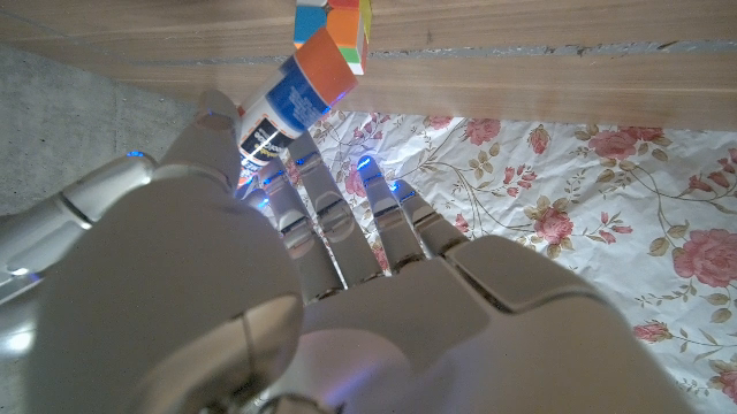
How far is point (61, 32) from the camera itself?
37.1cm

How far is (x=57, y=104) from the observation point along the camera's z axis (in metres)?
0.528

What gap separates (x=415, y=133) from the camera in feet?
1.809

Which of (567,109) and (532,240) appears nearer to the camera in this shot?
(567,109)

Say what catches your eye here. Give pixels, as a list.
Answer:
- glue stick [288,106]

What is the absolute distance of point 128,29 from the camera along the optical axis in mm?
331

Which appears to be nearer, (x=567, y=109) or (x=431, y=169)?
(x=567, y=109)

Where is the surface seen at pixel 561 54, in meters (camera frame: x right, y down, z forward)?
(0.193, -0.141, 0.250)

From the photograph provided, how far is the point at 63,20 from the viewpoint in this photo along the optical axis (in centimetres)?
33.2

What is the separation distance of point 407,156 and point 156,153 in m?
0.678

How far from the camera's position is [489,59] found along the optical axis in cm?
27.9

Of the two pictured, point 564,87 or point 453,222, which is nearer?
point 564,87

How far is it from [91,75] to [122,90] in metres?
0.057

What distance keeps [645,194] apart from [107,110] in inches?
42.31

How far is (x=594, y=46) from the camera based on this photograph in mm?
230

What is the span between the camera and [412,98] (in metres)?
0.444

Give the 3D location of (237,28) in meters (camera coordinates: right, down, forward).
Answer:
(-0.140, -0.190, 0.289)

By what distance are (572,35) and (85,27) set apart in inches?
22.23
